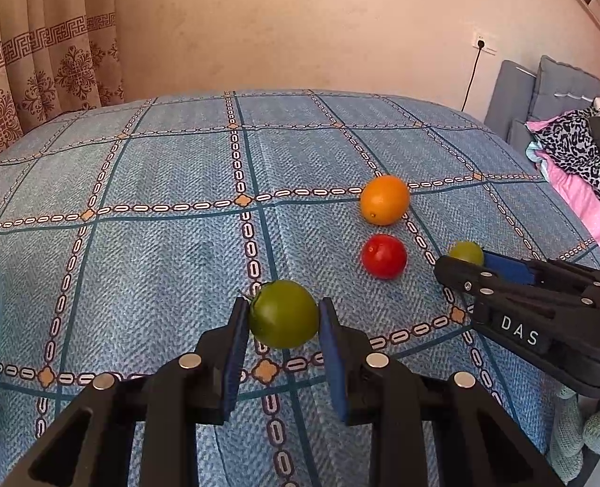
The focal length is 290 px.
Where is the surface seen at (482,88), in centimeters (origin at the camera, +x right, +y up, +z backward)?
(92.7, 75.6, -108.6)

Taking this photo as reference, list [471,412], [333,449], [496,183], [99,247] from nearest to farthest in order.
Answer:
[471,412]
[333,449]
[99,247]
[496,183]

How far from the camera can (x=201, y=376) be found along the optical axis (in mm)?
75

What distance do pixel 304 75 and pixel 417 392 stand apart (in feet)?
3.60

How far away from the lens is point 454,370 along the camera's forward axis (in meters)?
0.14

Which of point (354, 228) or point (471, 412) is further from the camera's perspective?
point (354, 228)

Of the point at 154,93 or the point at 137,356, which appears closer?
the point at 137,356

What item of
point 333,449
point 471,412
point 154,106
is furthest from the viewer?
point 154,106

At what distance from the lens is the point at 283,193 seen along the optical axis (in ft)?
0.73

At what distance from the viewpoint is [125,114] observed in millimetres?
315

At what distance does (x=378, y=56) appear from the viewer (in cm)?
93.3

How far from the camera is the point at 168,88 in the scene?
85.4cm

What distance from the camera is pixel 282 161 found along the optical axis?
0.826ft

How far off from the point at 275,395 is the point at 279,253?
90 mm

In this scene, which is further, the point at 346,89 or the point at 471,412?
the point at 346,89

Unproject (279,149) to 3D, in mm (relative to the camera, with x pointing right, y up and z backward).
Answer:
(-19, 90, -267)

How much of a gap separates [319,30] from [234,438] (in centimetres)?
111.0

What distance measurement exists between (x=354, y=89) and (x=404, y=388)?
1.17m

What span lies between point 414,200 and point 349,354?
19.3 centimetres

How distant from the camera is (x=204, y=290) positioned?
16.1 centimetres

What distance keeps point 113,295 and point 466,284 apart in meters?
0.20

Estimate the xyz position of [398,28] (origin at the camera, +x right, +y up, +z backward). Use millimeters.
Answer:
(400, 826, -854)

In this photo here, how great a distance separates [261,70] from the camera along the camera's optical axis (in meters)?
0.90
